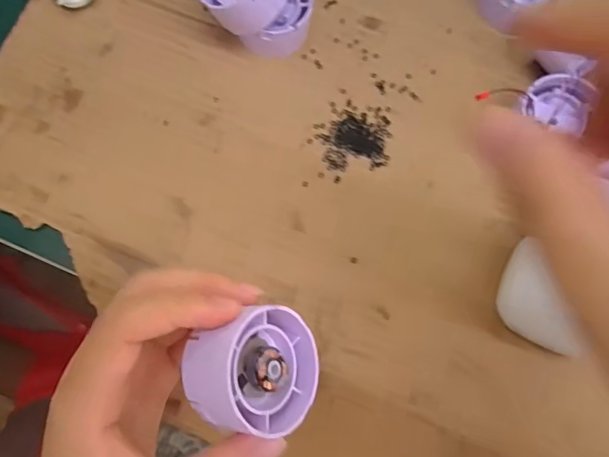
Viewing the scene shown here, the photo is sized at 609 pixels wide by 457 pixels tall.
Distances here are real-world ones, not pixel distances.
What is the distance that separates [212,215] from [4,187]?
128 mm

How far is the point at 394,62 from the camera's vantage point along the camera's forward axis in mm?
322

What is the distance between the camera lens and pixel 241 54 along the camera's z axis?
1.034ft

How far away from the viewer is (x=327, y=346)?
27.6 cm

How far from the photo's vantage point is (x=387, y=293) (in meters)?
0.283

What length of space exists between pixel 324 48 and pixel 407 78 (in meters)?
0.055

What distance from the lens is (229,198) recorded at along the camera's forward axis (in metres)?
0.292

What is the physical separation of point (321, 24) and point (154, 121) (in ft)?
0.407

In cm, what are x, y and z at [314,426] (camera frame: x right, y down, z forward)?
(0.4, 11.0, 27.1)

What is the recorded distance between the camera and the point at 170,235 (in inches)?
11.12

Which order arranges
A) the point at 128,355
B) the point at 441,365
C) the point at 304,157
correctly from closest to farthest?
the point at 128,355 < the point at 441,365 < the point at 304,157

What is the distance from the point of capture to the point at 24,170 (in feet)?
0.919

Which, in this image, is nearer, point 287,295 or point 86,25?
point 287,295

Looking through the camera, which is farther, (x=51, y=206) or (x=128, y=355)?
(x=51, y=206)

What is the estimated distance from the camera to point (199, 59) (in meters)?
0.315

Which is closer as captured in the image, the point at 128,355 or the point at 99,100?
the point at 128,355

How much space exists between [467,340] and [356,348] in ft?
0.189

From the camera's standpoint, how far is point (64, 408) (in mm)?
170

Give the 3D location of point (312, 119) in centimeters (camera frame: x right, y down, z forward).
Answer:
(0.3, -6.7, 31.0)

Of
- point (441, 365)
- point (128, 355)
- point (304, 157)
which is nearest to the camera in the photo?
point (128, 355)

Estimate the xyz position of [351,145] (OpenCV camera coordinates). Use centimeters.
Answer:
(2.6, -5.0, 30.7)

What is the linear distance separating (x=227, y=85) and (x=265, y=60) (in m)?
0.030

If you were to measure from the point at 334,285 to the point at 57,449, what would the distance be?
165 millimetres
